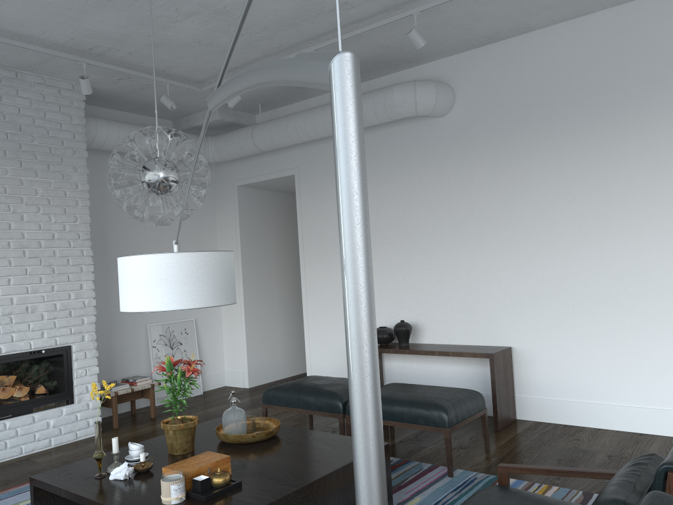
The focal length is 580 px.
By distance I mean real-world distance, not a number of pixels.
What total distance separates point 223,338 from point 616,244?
4.66 m

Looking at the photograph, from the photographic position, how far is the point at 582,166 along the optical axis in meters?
4.59

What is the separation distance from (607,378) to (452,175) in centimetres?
212

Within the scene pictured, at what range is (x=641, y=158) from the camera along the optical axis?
14.2ft

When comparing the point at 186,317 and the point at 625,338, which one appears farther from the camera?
the point at 186,317

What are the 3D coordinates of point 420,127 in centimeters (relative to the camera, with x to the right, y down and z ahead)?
(79, -118, 548)

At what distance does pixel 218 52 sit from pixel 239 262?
2850 millimetres

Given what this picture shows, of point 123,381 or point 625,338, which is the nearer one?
point 625,338

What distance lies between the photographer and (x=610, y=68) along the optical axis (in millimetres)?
4451

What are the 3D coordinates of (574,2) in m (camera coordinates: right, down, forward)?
(1.77, -1.85, 4.32)

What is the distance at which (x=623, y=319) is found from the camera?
4.43 m

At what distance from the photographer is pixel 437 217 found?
17.7 ft

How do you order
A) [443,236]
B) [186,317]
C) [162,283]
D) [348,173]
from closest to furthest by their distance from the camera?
[348,173] → [162,283] → [443,236] → [186,317]

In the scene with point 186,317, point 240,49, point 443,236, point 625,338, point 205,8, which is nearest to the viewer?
point 205,8

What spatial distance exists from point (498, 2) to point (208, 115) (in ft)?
12.2

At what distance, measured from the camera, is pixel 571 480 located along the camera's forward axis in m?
3.54

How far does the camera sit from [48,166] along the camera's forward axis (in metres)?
5.09

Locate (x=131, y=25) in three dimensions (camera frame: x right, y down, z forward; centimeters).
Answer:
(-148, -165, 423)

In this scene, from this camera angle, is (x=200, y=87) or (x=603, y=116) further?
(x=200, y=87)

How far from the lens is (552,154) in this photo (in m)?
4.74

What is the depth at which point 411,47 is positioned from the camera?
197 inches

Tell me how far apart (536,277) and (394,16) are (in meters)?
2.36

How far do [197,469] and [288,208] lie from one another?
17.5ft
